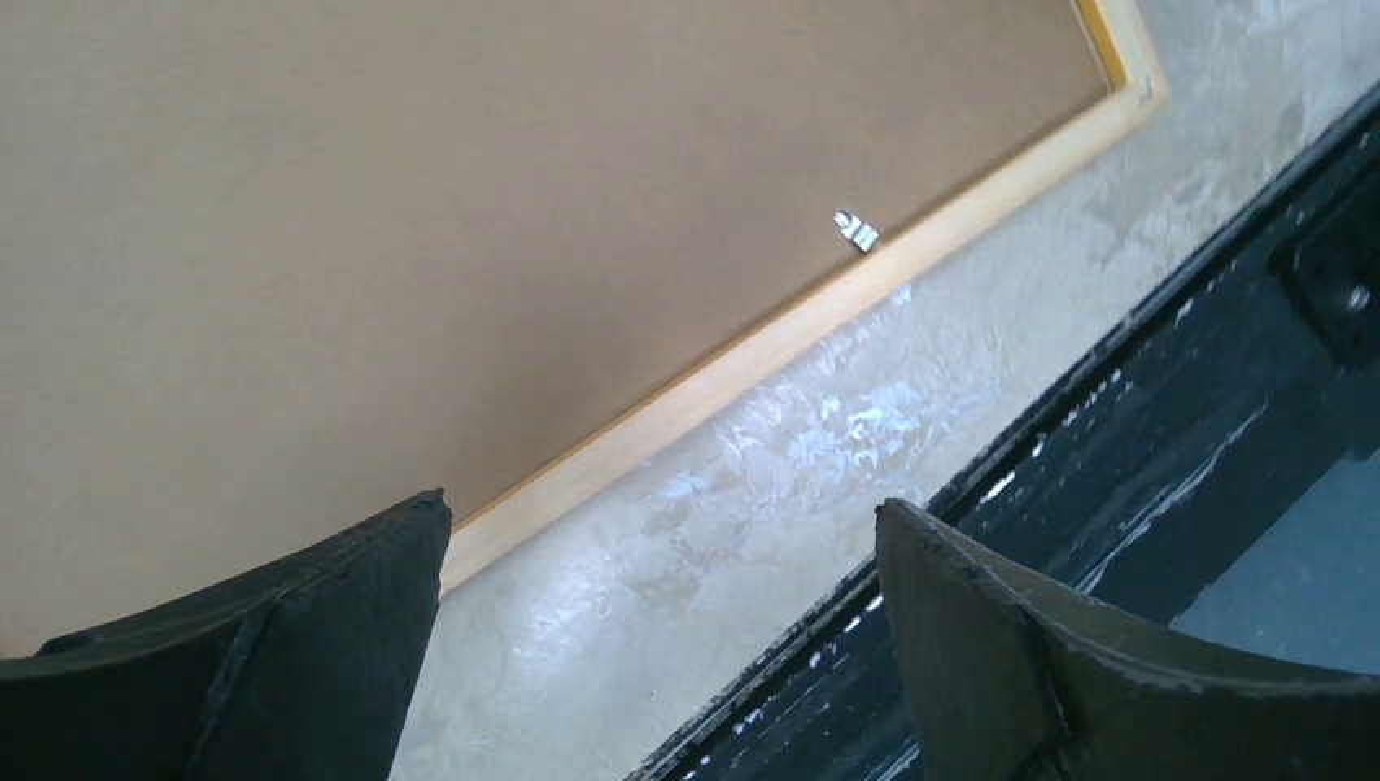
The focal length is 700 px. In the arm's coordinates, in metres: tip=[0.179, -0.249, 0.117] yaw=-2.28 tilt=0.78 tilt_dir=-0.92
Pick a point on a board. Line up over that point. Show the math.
Board: at (423, 243)
Where the gripper would land: (615, 443)
Offset right in the picture ≈ -0.061 m
Offset up in the picture ≈ 0.066 m
Picture right, in the arm's axes = (cos(yaw), sin(yaw)) = (cos(-2.28), sin(-2.28)) = (-0.651, -0.759)
Picture up, in the arm's axes = (-sin(yaw), cos(yaw)) = (0.759, -0.651)
Move = offset right · picture right + offset up · picture up = -0.061 · (-0.651, -0.759) + 0.066 · (0.759, -0.651) = (0.090, 0.003) m
Target = tip + move = (0.179, -0.249) + (0.090, 0.003) = (0.269, -0.246) m
Length of the move = √(0.090² + 0.003²) = 0.090 m
Lined up already (within 0.02 m)? 0.090 ≥ 0.02, so no
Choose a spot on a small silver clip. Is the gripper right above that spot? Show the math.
Small silver clip: at (855, 228)
Where the gripper would land: (615, 443)
Offset right in the picture ≈ 0.080 m
Offset up in the picture ≈ 0.075 m
Picture right, in the arm's axes = (cos(yaw), sin(yaw)) = (cos(-2.28), sin(-2.28)) = (-0.651, -0.759)
Picture up, in the arm's axes = (-sin(yaw), cos(yaw)) = (0.759, -0.651)
Move = offset right · picture right + offset up · picture up = 0.080 · (-0.651, -0.759) + 0.075 · (0.759, -0.651) = (0.005, -0.110) m
Target = tip + move = (0.179, -0.249) + (0.005, -0.110) = (0.184, -0.359) m
Length of the move = √(0.005² + (-0.110)²) = 0.110 m
Lined up (within 0.02 m)? 0.110 ≥ 0.02, so no
